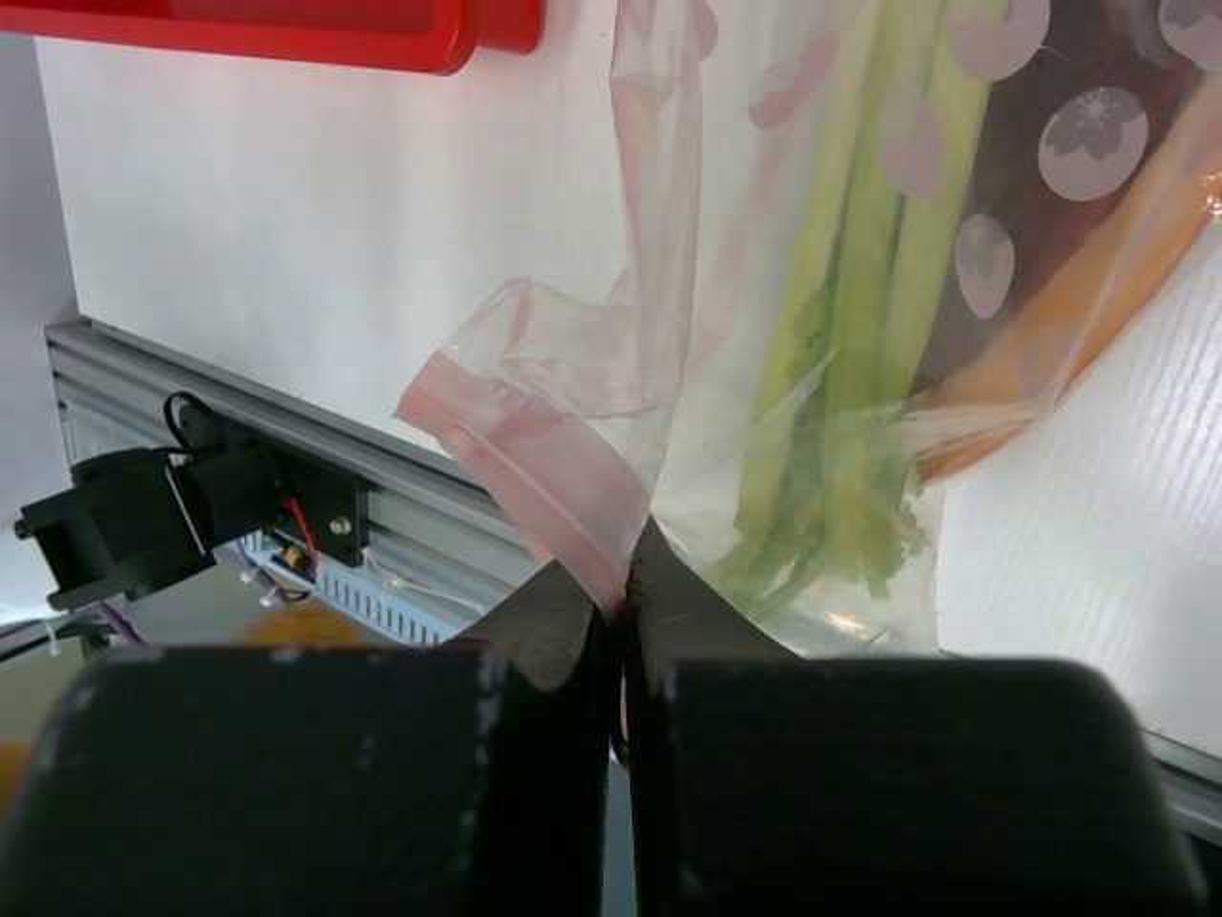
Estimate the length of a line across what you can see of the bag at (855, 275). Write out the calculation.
Real size ≈ 21.2 cm
Edge pixels: (621, 146), (1066, 391)
Apparent size = √((1066 - 621)² + (391 - 146)²) = 508 px
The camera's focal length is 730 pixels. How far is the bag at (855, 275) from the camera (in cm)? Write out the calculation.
Distance = focal length × real size / apparent size = 730 × 21.2 / 508 = 30.5 cm
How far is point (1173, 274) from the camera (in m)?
0.254
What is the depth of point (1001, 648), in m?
0.311
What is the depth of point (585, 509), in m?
0.129
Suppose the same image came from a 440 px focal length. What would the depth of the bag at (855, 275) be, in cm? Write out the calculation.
Distance = focal length × real size / apparent size = 440 × 21.2 / 508 = 18.4 cm
